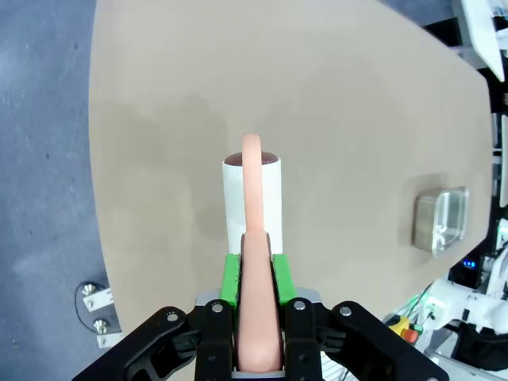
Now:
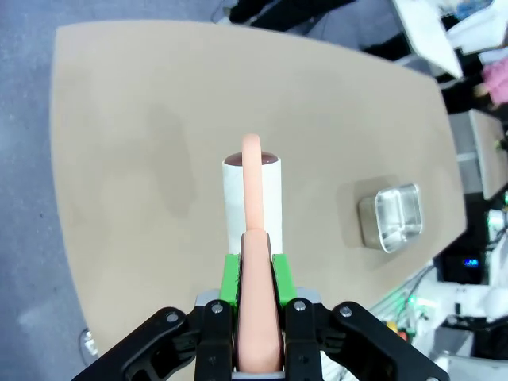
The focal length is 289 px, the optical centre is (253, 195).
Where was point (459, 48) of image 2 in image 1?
[503, 51]
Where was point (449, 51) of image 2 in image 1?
[497, 52]
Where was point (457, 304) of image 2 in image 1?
[466, 310]
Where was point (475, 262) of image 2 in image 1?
[474, 264]
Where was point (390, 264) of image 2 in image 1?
[426, 266]
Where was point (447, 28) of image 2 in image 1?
[497, 29]
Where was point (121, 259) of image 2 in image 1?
[169, 246]
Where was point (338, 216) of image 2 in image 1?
[398, 212]
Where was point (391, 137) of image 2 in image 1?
[450, 135]
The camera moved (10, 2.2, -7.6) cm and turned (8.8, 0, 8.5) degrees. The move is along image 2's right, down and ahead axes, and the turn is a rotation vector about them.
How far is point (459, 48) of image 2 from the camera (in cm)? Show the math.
In image 1: (503, 51)
Lens distortion: too large to triangulate
Depth ≈ 143.2 cm
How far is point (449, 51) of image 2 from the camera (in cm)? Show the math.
In image 1: (497, 52)
Lens distortion: too large to triangulate
Depth ≈ 115.0 cm
